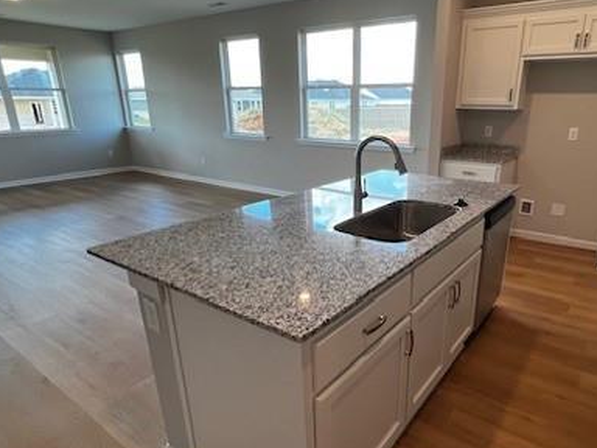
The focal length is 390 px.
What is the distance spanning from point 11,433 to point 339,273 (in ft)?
5.85

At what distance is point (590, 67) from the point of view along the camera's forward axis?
320cm

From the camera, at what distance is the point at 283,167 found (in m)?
6.00

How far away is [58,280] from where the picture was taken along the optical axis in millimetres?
3583

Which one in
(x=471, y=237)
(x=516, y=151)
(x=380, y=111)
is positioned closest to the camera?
(x=471, y=237)

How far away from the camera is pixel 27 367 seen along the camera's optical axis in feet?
7.98

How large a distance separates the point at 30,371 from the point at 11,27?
676 centimetres

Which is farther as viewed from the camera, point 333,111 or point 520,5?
point 333,111

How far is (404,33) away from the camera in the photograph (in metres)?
4.38

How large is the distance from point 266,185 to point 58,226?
2707 millimetres

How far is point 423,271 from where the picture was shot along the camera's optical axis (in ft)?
4.75

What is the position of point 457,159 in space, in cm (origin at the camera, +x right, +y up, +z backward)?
(156, 62, -360)

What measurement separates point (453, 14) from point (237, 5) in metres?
3.32

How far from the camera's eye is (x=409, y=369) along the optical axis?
1.52 metres

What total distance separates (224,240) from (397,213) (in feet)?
3.18

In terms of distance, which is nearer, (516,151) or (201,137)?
(516,151)

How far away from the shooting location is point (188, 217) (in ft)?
17.3

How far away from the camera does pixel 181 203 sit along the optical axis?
6.02 m

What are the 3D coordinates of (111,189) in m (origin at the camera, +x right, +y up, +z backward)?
(-3.03, 0.56, -7.13)

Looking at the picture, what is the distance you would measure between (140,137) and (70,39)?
1.90 meters

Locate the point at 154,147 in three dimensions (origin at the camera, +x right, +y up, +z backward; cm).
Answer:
(-267, 146, -814)

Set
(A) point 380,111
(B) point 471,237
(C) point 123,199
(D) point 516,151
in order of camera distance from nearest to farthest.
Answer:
(B) point 471,237 < (D) point 516,151 < (A) point 380,111 < (C) point 123,199
